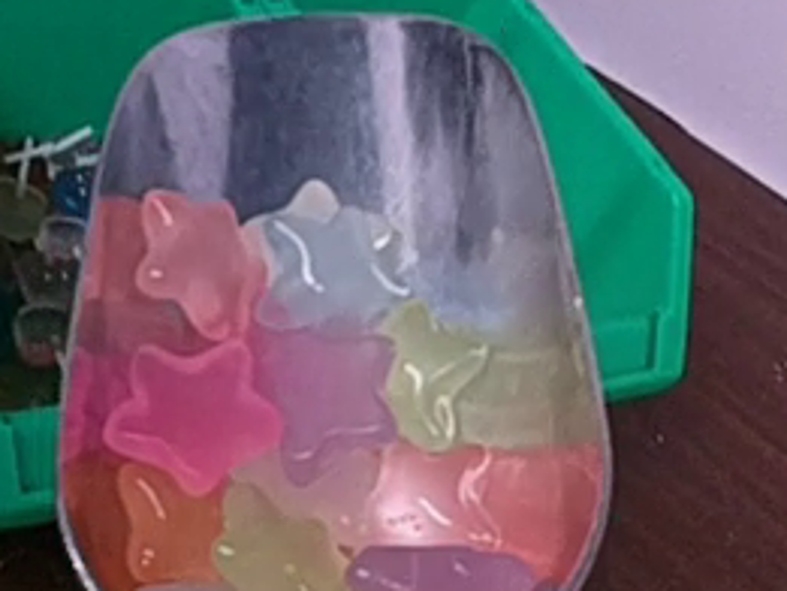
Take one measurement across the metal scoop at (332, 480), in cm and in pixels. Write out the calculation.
Physical span ≈ 5.5 cm
Edges: (61, 480), (607, 480)
Span in the image = 607 - 61 = 546 px
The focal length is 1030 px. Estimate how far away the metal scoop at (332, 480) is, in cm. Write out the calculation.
Depth = focal length · physical span / span in the image = 1030 · 5.5 / 546 = 10.4 cm
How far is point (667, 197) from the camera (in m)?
0.337
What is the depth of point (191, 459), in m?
0.099
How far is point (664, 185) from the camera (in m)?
0.339
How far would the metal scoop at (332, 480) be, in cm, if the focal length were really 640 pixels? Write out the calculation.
Depth = focal length · physical span / span in the image = 640 · 5.5 / 546 = 6.4 cm
